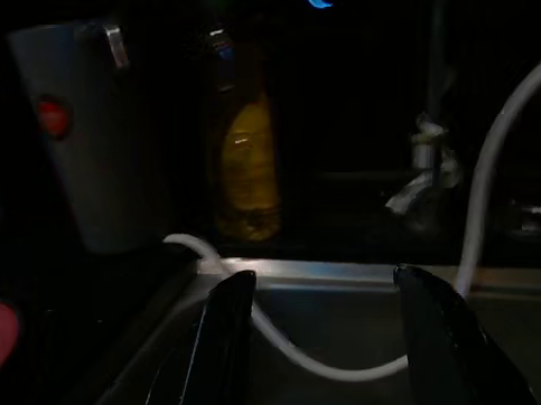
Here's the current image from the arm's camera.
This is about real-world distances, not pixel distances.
Q: How far would I have to move to get from the spot at pixel x=231, y=106 to the spot at pixel x=325, y=307 in a straight line?
A: 0.225 m
Q: Are the camera and the spot at pixel x=395, y=225 more than 0.95 m apart? Write 1 for yes and 0 for no.
A: 0
Q: The spot at pixel x=248, y=304 further away than the spot at pixel x=238, y=172? Write 1 for yes and 0 for no.
A: 0
Q: What's the depth to the spot at pixel x=109, y=147?
A: 0.450 m
Q: What's the z-distance of the spot at pixel x=231, y=106 from the camera?
A: 0.464 m
Q: Determine the distance from the spot at pixel x=395, y=225 to the spot at pixel x=82, y=219.
A: 0.335 m
Q: Give the depth of the spot at pixel x=82, y=219 relative to the camera.
A: 0.488 m
